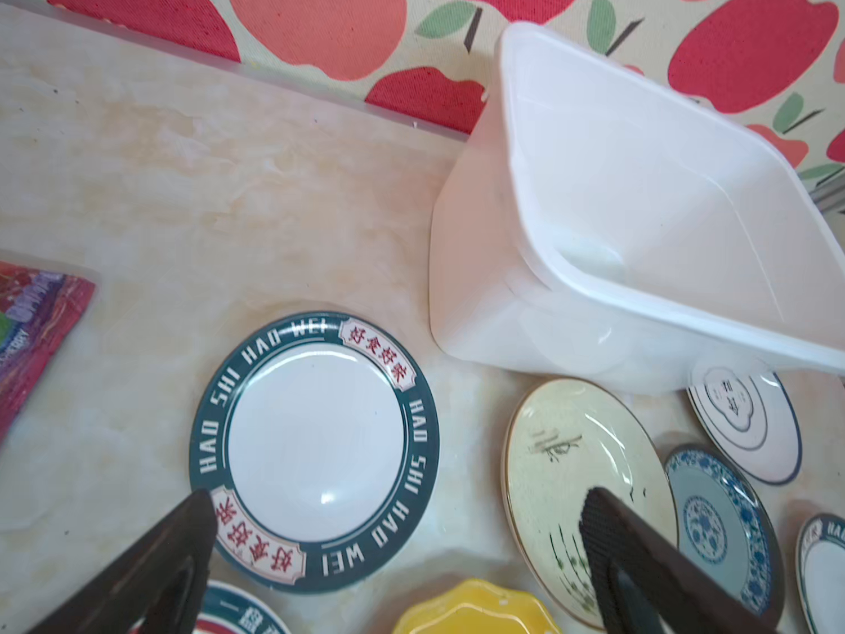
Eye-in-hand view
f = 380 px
Query: With a reach of 20 cm from the fingertips, would the gripper be able to touch the cream plate at (579, 445) without moving the arm?
Options: No | Yes
Result: No
Query: Does the lettered plate at (316, 424) have to be shifted right or left in the frame to come in line with the gripper?
Options: left | right
Result: right
Query: Answer left or right: which side of the yellow plate at (478, 607) is the hand on in the photo?
Options: right | left
Result: left
Query: With the yellow plate at (478, 607) as the fixed target, is the cream plate at (579, 445) moved down or up in the image?
Options: up | down
Result: down
